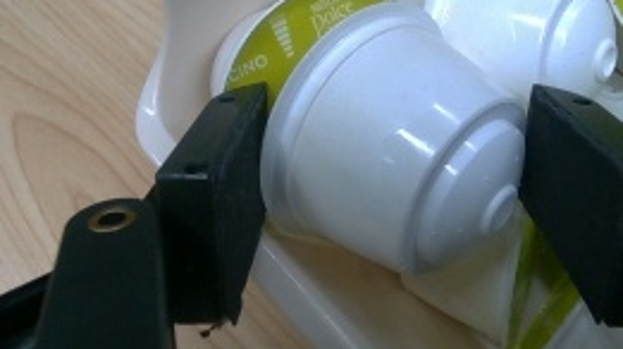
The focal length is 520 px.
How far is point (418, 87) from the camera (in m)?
0.082
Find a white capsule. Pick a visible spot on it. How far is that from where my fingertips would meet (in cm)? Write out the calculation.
Where the fingertips would meet: pixel (385, 142), depth ≈ 11.2 cm
White capsule: pixel (383, 132), depth ≈ 8.0 cm
Ahead = object depth - fingertip depth = 8.0 - 11.2 = -3.2 cm
Right of the fingertips ≈ -0.3 cm
Down from the fingertips ≈ -0.4 cm
Distance = √(ahead² + right² + down²) = √((-3.2)² + (-0.3)² + (-0.4)²) = 3.2 cm
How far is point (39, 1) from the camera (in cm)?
20.2
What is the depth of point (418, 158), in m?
0.077
